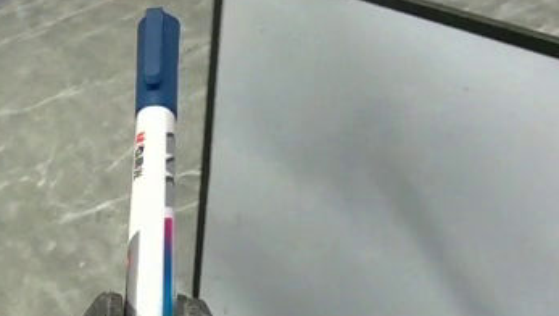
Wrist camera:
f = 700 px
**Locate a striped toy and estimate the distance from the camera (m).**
The camera can't see the striped toy from here.

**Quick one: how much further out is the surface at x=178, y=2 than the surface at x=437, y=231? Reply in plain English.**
The gap is 0.346 meters.

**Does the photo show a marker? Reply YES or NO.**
YES

